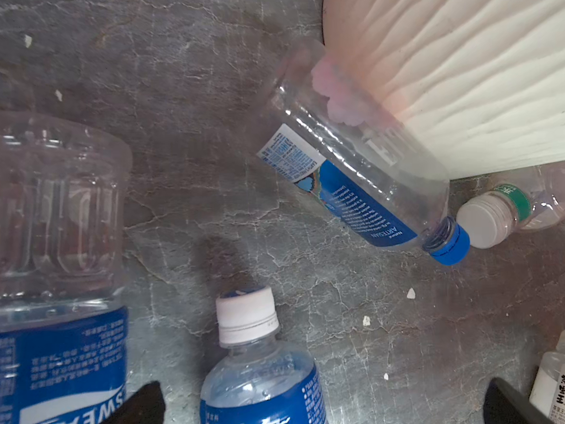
lateral move to align with the small bottle at (266,407) (centimeters): left: 2.5
depth reading for the small bottle at (266,407) (centimeters): 14.6
Up or down in image to aim the fingers at the small bottle at (266,407): down
